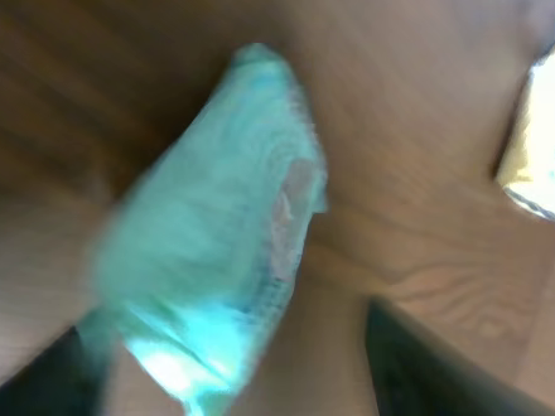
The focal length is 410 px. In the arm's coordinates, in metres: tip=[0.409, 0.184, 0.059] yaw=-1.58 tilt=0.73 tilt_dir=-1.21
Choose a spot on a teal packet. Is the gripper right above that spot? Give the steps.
Teal packet: pixel (201, 243)
Going straight down, the gripper lands at: (172, 301)
Offset right in the picture ≈ 0.011 m
Offset up in the picture ≈ 0.014 m
Picture right, in the arm's axes = (cos(yaw), sin(yaw)) = (cos(-1.58), sin(-1.58)) = (-0.009, -1.000)
Picture up, in the arm's axes = (-sin(yaw), cos(yaw)) = (1.000, -0.009)
Move = offset right × picture right + offset up × picture up = 0.011 × (-0.009, -1.000) + 0.014 × (1.000, -0.009) = (0.014, -0.011) m
Target = tip + move = (0.409, 0.184) + (0.014, -0.011) = (0.423, 0.173) m
Distance to move = √(0.014² + (-0.011)²) = 0.018 m
Lined up (within 0.02 m)? 0.018 < 0.02, so yes
